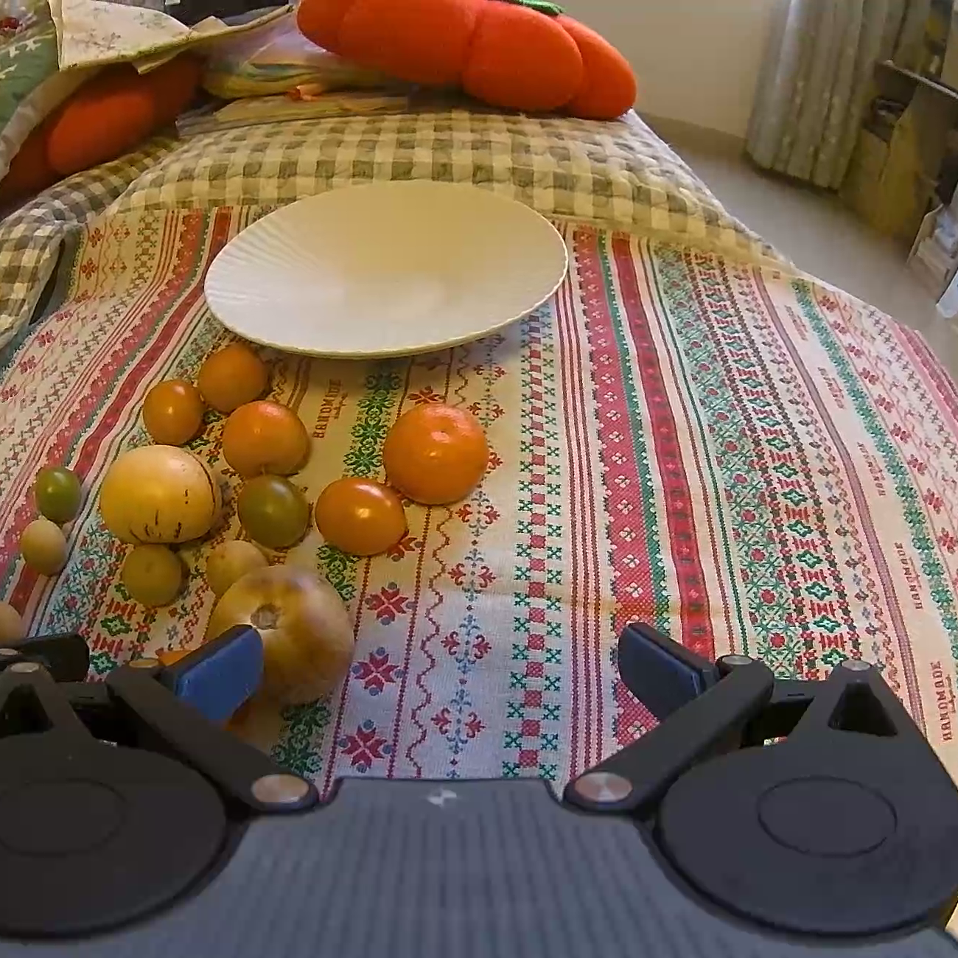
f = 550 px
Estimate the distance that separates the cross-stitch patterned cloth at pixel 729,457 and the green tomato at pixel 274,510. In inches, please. 8.9in
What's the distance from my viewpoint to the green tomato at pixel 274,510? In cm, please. 21.7cm
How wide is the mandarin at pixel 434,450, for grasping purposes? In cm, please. 4.4cm
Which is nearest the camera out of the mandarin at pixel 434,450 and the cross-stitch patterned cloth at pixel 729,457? the mandarin
